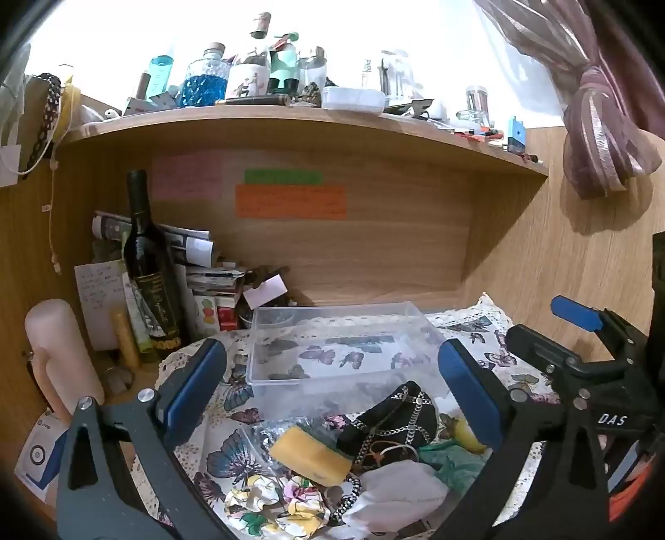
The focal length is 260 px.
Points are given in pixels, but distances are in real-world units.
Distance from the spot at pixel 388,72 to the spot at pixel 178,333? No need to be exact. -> 22 inches.
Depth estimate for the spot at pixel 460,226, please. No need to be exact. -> 21 inches.
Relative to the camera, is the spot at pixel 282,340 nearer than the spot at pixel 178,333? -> No.
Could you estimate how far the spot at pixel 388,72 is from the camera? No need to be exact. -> 15 inches.
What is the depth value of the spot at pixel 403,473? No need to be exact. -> 6 inches.
